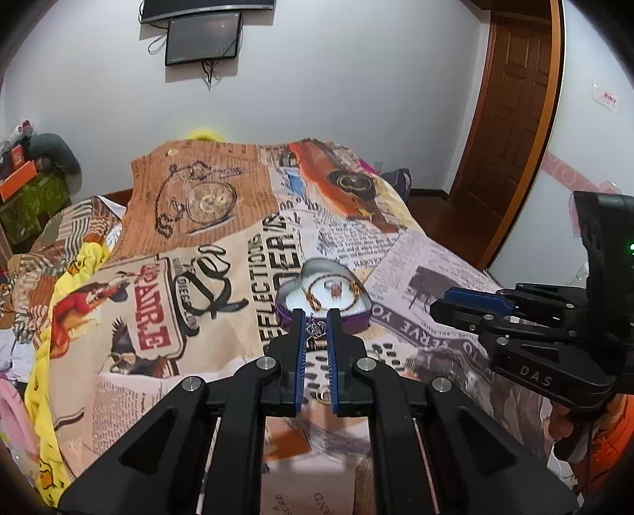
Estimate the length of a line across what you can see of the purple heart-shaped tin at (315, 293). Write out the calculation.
True size ≈ 9.8 cm
Opposite edges: (278, 291), (369, 297)
Size in the image = √((369 − 278)² + (297 − 291)²) = 91 px
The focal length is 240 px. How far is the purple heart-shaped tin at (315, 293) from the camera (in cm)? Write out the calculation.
Distance from the camera = focal length × true size ÷ size in the image = 240 × 9.8 ÷ 91 = 25.8 cm
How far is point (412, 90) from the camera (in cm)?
134.9
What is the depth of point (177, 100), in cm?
96.8
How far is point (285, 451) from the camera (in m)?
0.134
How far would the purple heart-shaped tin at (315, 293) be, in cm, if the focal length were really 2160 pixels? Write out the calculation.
Distance from the camera = focal length × true size ÷ size in the image = 2160 × 9.8 ÷ 91 = 232.6 cm
